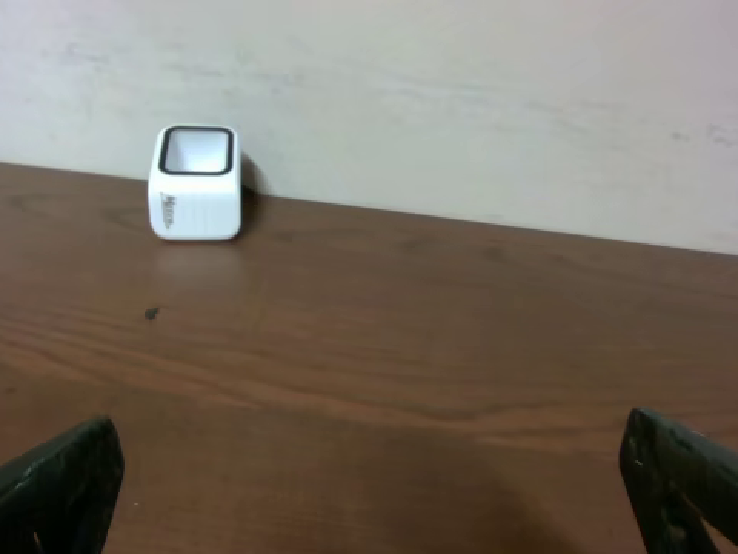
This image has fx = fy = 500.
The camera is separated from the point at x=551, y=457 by 31.2 centimetres.
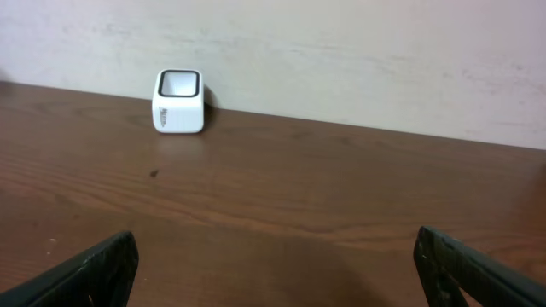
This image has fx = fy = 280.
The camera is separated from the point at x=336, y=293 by 26.4 centimetres.
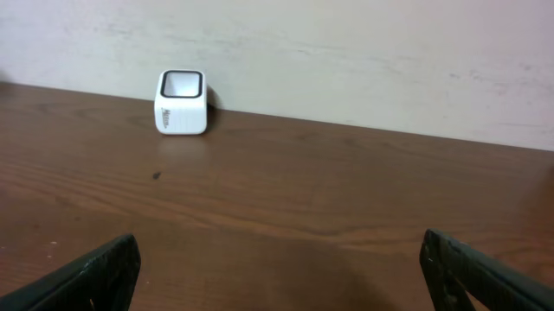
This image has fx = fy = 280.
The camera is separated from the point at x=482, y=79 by 50.6 centimetres.
